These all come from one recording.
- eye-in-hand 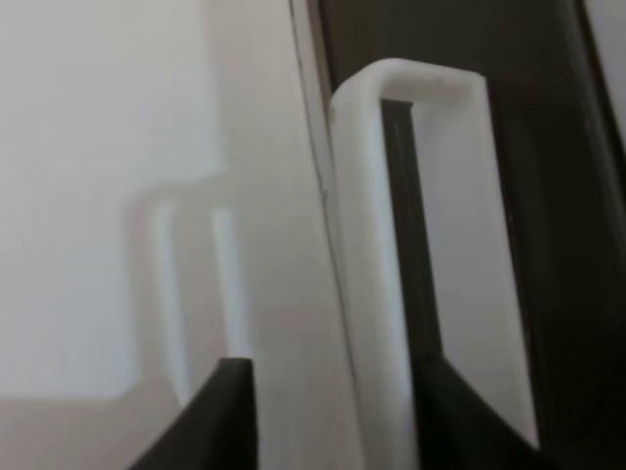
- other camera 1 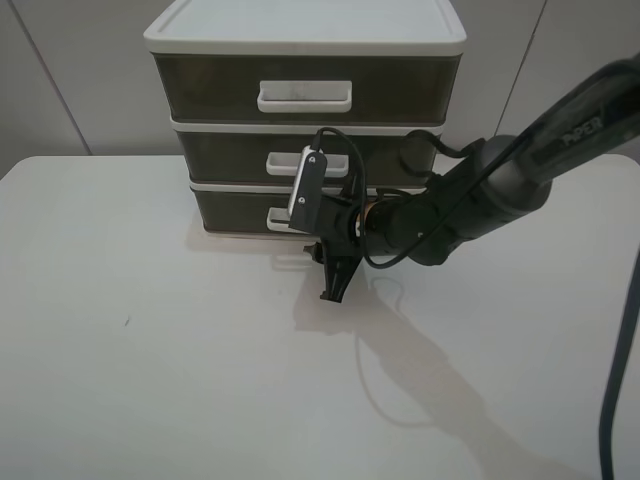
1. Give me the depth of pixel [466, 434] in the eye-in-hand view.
around 3.4 inches
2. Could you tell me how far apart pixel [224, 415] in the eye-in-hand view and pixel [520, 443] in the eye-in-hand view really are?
around 1.7 inches
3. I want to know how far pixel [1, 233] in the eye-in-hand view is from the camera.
around 5.1 inches
